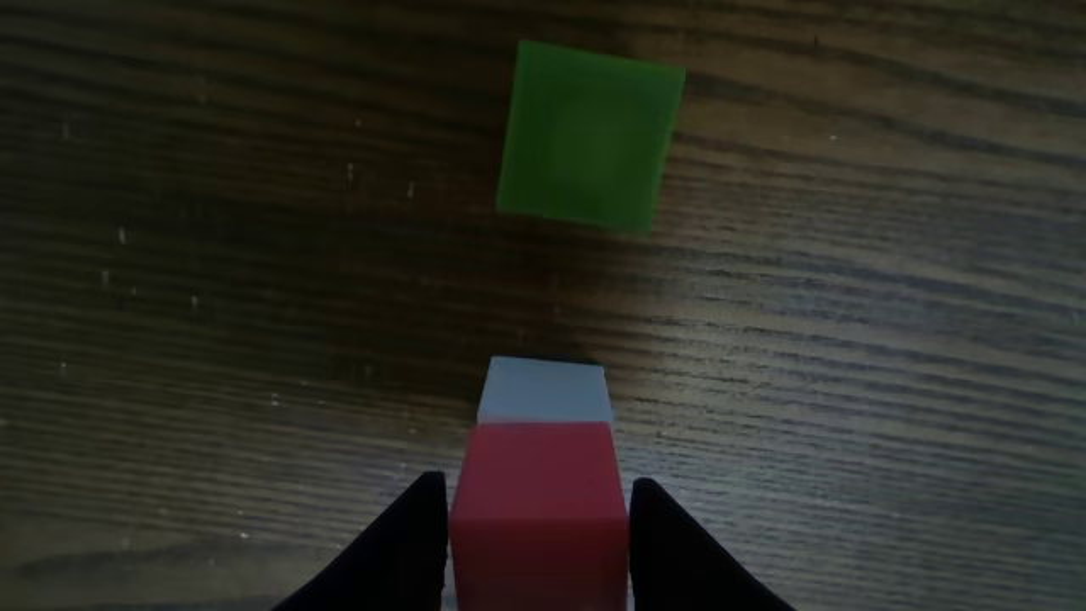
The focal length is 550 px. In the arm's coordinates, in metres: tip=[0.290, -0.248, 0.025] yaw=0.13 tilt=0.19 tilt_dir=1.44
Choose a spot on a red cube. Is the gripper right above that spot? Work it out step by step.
Red cube: at (538, 508)
Going straight down, the gripper lands at: (531, 510)
Gap right in the picture ≈ 0.001 m
Gap up in the picture ≈ 0.011 m
Picture right, in the arm's axes = (cos(yaw), sin(yaw)) = (cos(0.13), sin(0.13)) = (0.992, 0.130)
Picture up, in the arm's axes = (-sin(yaw), cos(yaw)) = (-0.130, 0.992)
Move = gap right * picture right + gap up * picture up = 0.001 * (0.992, 0.130) + 0.011 * (-0.130, 0.992) = (0.000, 0.011) m
Target = tip + move = (0.290, -0.248) + (0.000, 0.011) = (0.290, -0.237) m
Distance to move = sqrt(0.000^2 + 0.011^2) = 0.011 m
Lined up (within 0.02 m)? 0.011 < 0.02, so yes
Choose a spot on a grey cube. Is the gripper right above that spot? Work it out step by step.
Grey cube: at (543, 391)
Going straight down, the gripper lands at: (531, 510)
Gap right in the picture ≈ 0.003 m
Gap up in the picture ≈ 0.013 m
Picture right, in the arm's axes = (cos(yaw), sin(yaw)) = (cos(0.13), sin(0.13)) = (0.992, 0.130)
Picture up, in the arm's axes = (-sin(yaw), cos(yaw)) = (-0.130, 0.992)
Move = gap right * picture right + gap up * picture up = 0.003 * (0.992, 0.130) + 0.013 * (-0.130, 0.992) = (0.001, 0.013) m
Target = tip + move = (0.290, -0.248) + (0.001, 0.013) = (0.291, -0.235) m
Distance to move = sqrt(0.001^2 + 0.013^2) = 0.013 m
Lined up (within 0.02 m)? 0.013 < 0.02, so yes
